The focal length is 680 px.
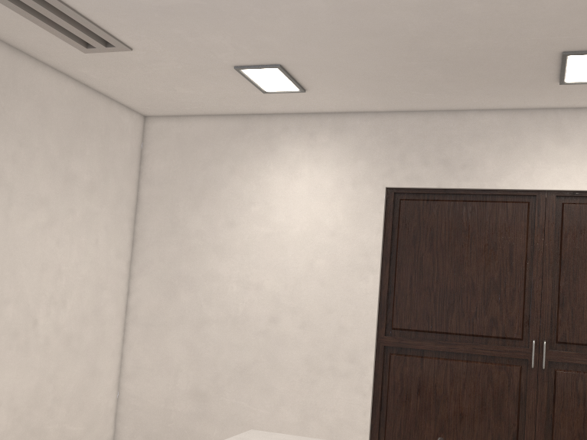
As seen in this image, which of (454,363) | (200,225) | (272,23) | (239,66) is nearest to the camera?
(272,23)

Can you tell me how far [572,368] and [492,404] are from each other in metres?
0.60

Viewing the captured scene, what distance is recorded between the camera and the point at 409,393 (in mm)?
4929

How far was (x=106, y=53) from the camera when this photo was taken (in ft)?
14.8

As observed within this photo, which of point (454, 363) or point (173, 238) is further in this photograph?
point (173, 238)

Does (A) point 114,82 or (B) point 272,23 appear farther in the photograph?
(A) point 114,82

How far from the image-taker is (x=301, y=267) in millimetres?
5303

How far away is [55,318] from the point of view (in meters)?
4.94

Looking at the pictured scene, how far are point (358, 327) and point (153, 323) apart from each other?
176 centimetres

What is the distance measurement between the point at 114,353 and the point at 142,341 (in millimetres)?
247

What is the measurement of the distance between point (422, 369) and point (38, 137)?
3.18 metres

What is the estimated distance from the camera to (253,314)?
5383mm

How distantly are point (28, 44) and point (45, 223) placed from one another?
3.97 ft

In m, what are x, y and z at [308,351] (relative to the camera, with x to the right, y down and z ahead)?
(0.12, 1.01, 5.19)

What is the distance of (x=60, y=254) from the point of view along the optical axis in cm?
498

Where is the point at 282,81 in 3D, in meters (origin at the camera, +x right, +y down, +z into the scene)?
(-0.07, -0.95, 4.72)

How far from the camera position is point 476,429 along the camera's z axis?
474 cm

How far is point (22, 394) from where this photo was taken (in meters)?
4.64

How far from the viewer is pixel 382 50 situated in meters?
4.03

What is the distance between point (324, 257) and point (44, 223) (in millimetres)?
2059

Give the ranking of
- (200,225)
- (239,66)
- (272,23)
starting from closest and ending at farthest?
(272,23)
(239,66)
(200,225)

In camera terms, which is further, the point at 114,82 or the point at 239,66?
the point at 114,82

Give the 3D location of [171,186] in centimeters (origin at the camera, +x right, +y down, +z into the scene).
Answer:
(-104, -28, 580)
